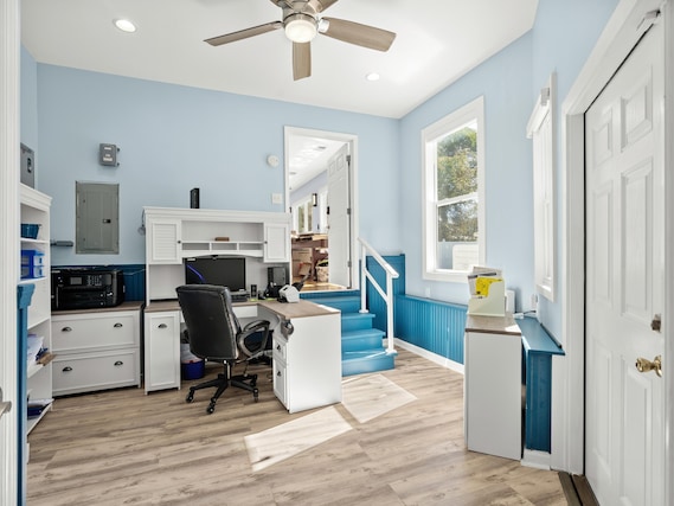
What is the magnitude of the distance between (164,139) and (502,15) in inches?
135

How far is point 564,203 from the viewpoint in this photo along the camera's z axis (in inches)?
79.6

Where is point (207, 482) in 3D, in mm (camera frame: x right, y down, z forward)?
(-711, 1263, 1953)

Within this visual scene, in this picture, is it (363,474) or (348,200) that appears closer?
(363,474)

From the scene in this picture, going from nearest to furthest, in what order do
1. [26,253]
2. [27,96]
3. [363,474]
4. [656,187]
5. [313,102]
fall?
1. [656,187]
2. [363,474]
3. [26,253]
4. [27,96]
5. [313,102]

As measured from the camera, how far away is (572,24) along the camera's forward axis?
1910 mm

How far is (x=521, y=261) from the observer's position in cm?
310

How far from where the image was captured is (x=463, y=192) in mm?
4010

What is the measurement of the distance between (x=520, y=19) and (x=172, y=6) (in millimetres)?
2732

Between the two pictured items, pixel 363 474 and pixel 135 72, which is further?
pixel 135 72

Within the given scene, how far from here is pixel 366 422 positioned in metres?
2.66

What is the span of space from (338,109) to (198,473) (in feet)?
13.7

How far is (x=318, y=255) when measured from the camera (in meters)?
7.44

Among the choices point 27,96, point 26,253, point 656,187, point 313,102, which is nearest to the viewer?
point 656,187

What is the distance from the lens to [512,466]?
2.11 meters

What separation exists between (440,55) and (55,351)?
14.4 feet

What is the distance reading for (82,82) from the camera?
11.7ft

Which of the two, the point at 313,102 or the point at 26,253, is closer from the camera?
the point at 26,253

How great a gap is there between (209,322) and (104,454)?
104 cm

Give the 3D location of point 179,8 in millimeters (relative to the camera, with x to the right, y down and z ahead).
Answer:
(-1192, -1845, 2683)

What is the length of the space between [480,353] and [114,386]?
3198 millimetres

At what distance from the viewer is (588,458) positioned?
76.3 inches

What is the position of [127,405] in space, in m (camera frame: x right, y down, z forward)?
(-1.75, 1.28, 2.96)
